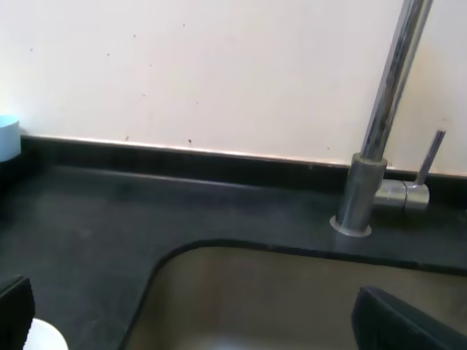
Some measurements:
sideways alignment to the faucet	right by 194mm
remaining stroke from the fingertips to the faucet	259mm
